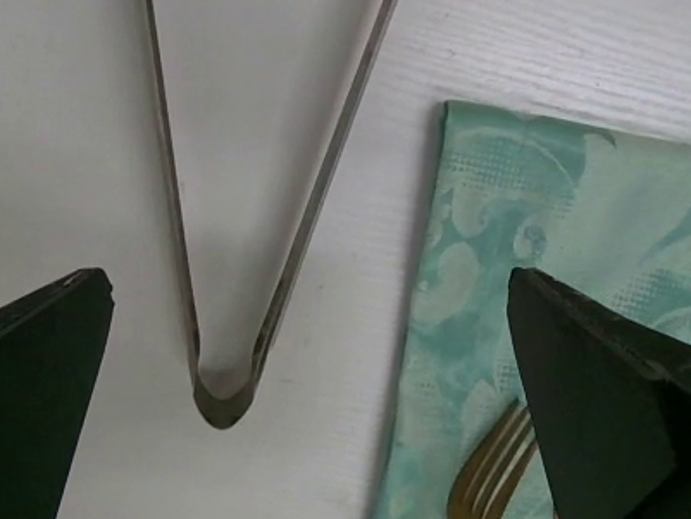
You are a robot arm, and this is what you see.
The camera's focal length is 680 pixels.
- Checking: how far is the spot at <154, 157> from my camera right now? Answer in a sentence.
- It's 239 mm away.
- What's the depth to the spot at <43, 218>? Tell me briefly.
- Approximately 240 mm.
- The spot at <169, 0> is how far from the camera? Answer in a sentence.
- That's 231 mm.
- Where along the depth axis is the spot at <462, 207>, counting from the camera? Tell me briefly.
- Looks like 243 mm.
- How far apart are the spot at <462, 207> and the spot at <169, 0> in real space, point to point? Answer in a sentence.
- It's about 128 mm.
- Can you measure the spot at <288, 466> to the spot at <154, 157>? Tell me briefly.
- Somewhere around 126 mm.
